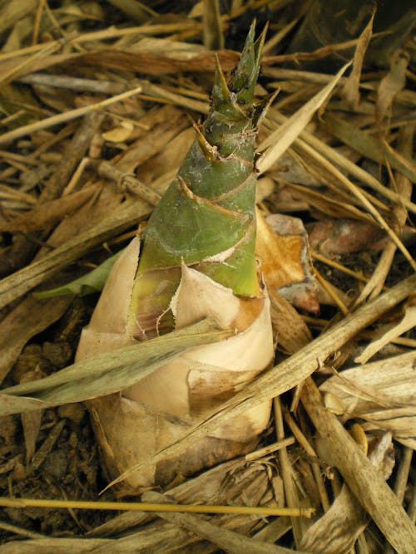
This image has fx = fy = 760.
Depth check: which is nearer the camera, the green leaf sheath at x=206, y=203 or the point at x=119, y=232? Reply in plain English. The green leaf sheath at x=206, y=203, I think.
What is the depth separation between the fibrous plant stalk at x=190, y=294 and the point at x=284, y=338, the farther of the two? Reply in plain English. Close to 0.081 metres.
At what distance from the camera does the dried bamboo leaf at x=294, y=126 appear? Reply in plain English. 0.422 metres.
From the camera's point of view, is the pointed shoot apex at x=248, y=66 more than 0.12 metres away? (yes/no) Yes.
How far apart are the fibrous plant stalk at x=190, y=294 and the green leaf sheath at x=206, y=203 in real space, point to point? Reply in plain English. Roughly 0.038 metres in a straight line.
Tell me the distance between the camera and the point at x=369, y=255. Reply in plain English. The camera is 0.451 metres from the point at x=369, y=255.
